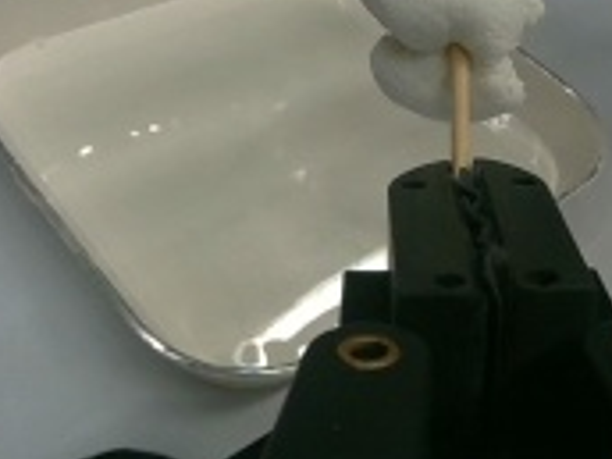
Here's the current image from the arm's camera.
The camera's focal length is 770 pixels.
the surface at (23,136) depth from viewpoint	22 cm
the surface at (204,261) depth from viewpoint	20 cm
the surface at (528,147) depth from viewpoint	24 cm
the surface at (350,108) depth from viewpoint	24 cm
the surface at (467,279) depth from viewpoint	8 cm
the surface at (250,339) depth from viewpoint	18 cm
